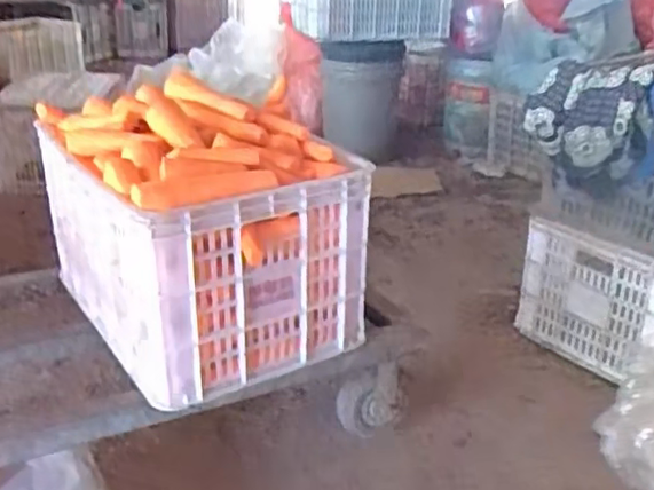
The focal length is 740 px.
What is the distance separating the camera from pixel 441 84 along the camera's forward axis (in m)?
2.830

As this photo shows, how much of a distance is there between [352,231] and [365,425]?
0.376m

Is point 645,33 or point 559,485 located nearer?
point 559,485

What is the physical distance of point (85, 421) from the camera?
37.93 inches

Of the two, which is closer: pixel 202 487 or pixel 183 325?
pixel 183 325

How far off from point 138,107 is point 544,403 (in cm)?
88.9

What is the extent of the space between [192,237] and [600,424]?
787mm

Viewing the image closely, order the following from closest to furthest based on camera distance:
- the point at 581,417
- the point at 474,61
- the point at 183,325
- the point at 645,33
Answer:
the point at 183,325, the point at 581,417, the point at 645,33, the point at 474,61

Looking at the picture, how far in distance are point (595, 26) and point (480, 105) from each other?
57.2cm

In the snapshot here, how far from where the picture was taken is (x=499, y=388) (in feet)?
4.652

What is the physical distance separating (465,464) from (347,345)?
31.1 centimetres

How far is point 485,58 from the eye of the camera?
243.5 centimetres

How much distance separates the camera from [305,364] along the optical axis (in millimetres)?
1055

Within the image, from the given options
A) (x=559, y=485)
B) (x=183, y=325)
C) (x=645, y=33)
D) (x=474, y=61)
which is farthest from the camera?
(x=474, y=61)

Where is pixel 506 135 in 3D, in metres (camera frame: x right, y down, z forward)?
(0.583, -0.355, 2.383)

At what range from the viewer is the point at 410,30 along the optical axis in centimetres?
233.0

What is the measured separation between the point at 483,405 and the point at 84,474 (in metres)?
0.717

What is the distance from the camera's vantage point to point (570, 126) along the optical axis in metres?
1.242

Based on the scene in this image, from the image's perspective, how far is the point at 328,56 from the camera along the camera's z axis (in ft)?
8.213

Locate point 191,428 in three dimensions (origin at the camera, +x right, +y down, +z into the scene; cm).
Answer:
(-23.1, 31.4, 127.1)

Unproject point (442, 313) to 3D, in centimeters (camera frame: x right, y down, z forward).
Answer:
(26.7, 15.7, 169.7)

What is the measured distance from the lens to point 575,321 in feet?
4.646

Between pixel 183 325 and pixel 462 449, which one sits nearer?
pixel 183 325
